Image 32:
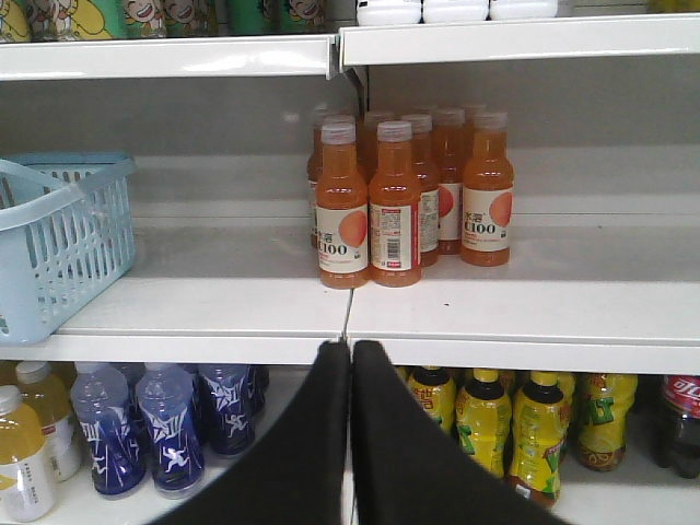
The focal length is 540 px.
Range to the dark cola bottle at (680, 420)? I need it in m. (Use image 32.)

Approx. 0.725 m.

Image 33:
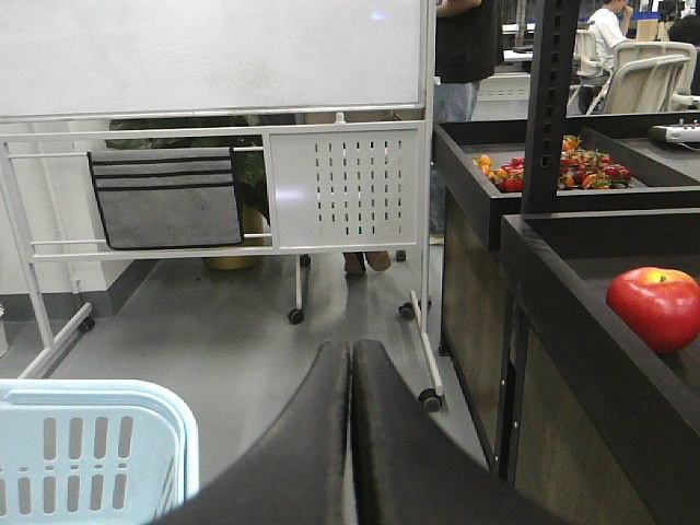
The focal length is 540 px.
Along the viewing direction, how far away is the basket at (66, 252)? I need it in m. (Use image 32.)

Approx. 0.598 m.

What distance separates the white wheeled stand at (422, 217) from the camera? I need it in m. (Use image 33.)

Approx. 1.572 m.

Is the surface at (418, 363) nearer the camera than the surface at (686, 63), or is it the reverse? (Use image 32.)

The surface at (418, 363).

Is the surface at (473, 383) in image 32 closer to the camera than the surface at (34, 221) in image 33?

Yes.

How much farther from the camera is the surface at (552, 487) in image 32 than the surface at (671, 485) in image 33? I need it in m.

0.257 m.

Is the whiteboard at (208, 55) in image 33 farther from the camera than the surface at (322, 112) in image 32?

Yes.

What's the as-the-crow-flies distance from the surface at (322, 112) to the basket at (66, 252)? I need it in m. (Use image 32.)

Approx. 0.411 m.

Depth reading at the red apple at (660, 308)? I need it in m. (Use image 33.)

Approx. 0.570 m.

